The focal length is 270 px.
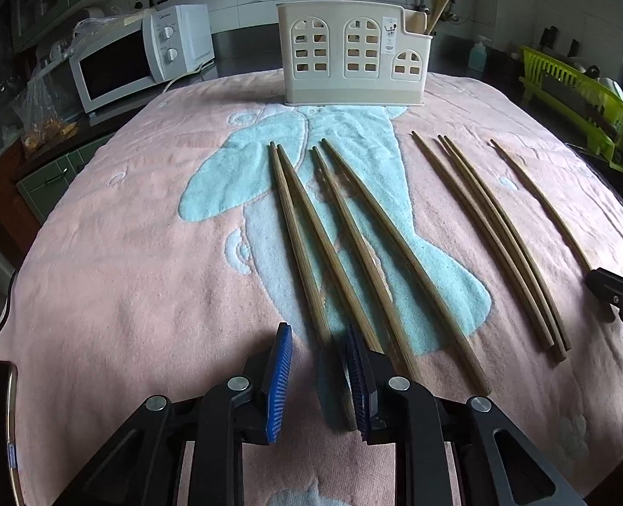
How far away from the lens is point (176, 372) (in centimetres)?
11.4

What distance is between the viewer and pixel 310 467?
0.287 feet

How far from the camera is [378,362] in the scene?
0.086 m

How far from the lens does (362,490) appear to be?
7.9 cm

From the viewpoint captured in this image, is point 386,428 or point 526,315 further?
point 526,315

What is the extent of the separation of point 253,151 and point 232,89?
0.883ft

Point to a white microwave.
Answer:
[134, 59]

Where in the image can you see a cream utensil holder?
(352, 55)

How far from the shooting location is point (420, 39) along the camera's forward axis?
24.6 centimetres

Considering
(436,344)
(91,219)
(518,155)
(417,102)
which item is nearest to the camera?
(436,344)

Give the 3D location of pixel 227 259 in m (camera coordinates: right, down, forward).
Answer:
(-0.050, 0.003, 0.160)

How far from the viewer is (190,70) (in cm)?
62.2

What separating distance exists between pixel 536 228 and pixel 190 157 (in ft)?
1.059

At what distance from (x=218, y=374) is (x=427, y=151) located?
0.816ft

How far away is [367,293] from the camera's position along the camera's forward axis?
142mm

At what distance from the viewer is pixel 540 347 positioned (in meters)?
0.109

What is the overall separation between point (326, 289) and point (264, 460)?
0.091 metres

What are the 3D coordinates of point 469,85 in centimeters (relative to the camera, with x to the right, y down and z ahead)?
(34.3, -37.3, 44.6)

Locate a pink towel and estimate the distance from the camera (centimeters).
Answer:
[117, 264], 16.0 centimeters

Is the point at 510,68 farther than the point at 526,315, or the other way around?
the point at 510,68
